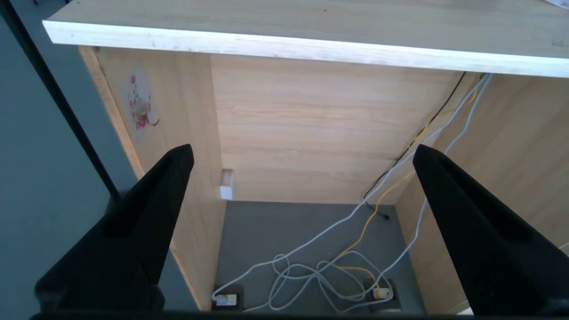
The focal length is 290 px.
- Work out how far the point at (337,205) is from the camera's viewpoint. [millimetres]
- Around 1349 mm.
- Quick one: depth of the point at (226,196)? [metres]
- It's roughly 1.150 m from the lens.
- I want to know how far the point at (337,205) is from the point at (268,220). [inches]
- ~12.7 in
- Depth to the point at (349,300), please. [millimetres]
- Approximately 1112 mm.
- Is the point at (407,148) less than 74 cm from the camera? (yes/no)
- No
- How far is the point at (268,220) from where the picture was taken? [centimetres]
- 128.3 cm from the camera.
